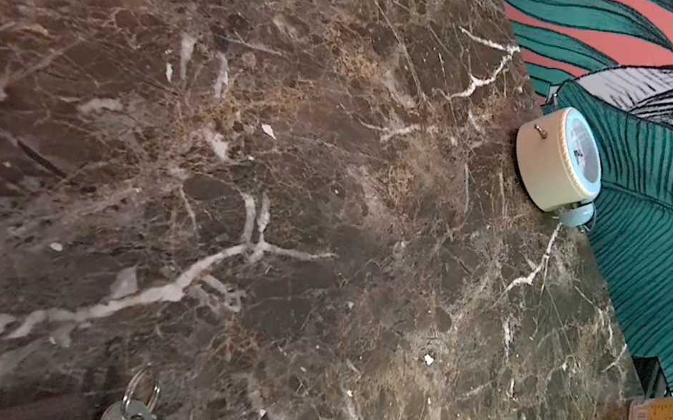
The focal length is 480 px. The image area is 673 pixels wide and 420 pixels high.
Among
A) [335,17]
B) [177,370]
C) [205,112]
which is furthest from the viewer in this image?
[335,17]

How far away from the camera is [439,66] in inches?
15.81

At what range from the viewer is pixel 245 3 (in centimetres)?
29.1

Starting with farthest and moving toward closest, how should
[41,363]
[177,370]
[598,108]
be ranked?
1. [598,108]
2. [177,370]
3. [41,363]

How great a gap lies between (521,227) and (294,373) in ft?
0.87

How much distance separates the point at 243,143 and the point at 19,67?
0.09 metres

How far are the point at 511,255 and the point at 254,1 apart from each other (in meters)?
0.26

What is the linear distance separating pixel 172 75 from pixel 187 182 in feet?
0.15

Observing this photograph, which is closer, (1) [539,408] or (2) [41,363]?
(2) [41,363]

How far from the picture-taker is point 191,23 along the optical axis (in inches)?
10.43

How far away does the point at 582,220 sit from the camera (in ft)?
1.39

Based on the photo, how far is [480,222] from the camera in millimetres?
378

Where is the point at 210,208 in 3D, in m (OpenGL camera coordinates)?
(-0.054, -0.001, -0.240)

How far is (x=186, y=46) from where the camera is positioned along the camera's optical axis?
26.0 cm

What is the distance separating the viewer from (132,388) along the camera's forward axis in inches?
7.80

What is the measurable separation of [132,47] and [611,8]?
19.38 inches

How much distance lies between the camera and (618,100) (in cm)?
52.0

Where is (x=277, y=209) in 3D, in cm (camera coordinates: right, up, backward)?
(-2.7, -0.1, -26.2)

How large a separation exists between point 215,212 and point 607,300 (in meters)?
0.45

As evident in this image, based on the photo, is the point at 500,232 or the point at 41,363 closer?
the point at 41,363

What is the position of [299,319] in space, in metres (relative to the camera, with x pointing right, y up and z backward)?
(-0.017, -0.052, -0.250)

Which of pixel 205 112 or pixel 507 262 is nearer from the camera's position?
pixel 205 112

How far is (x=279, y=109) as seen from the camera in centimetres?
28.3
